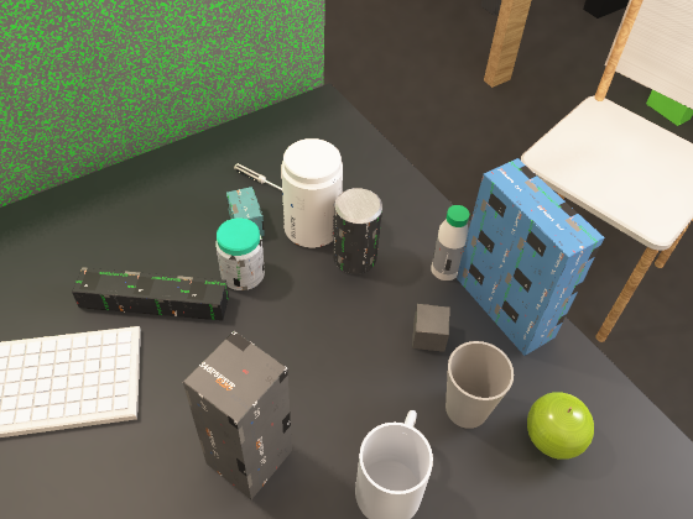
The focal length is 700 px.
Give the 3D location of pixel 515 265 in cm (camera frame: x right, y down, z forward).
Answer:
(21.5, 0.7, 88.4)

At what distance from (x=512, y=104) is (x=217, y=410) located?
2.293 meters

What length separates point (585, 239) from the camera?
80.1 centimetres

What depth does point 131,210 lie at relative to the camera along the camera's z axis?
43.06 inches

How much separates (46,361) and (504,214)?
611mm

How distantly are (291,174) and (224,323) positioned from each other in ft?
0.738

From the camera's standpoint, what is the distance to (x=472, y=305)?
100.6 centimetres

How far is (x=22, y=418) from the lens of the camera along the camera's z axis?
33.95 inches

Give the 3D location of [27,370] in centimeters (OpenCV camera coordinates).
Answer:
(-40.3, 13.9, 90.2)

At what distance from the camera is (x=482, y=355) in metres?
0.866

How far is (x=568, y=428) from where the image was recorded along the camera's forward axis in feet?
2.695

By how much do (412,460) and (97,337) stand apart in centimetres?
43.9

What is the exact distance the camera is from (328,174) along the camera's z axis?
0.946m

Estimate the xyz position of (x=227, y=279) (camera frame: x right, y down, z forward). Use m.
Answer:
(-0.168, 0.028, 0.991)

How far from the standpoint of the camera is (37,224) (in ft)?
3.511

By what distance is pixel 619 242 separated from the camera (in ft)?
7.483
